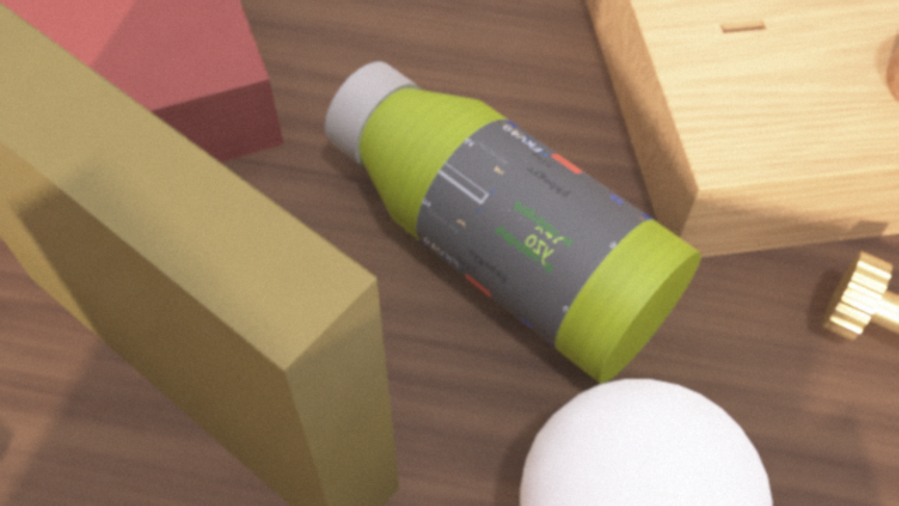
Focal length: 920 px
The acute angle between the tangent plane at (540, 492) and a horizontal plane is 63 deg.
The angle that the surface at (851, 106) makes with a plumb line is 90 deg.
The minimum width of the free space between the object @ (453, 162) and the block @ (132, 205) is 5 cm.
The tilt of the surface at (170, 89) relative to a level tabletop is 0 deg.
